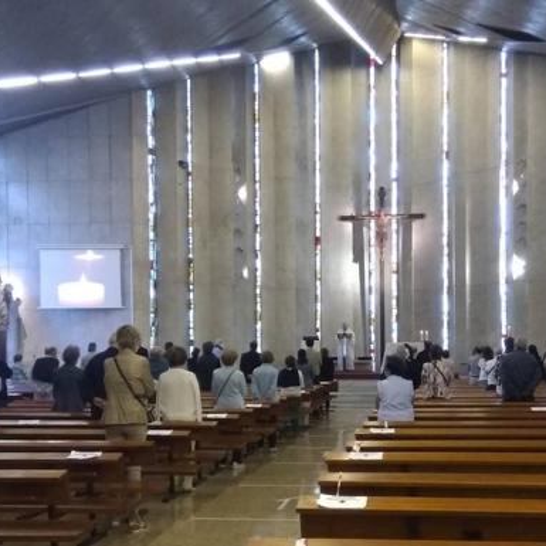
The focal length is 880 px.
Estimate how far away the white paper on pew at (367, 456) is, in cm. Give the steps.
Edges: (348, 455), (383, 456)
Physical size: about 19.2 cm
Size in pixels = sqrt((383 - 348)^2 + (456 - 455)^2) = 35 px
Depth = focal length * physical size / size in pixels = 880 * 19.2 / 35 = 482.7 cm
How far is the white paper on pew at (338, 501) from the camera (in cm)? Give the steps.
Edges: (315, 501), (367, 504)
Physical size: about 21.1 cm
Size in pixels = sqrt((367 - 315)^2 + (504 - 501)^2) = 52 px
Depth = focal length * physical size / size in pixels = 880 * 21.1 / 52 = 357.1 cm
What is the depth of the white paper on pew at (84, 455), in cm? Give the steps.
Edges: (68, 454), (101, 456)
Physical size: about 19.9 cm
Size in pixels = sqrt((101 - 68)^2 + (456 - 454)^2) = 33 px
Depth = focal length * physical size / size in pixels = 880 * 19.9 / 33 = 530.7 cm
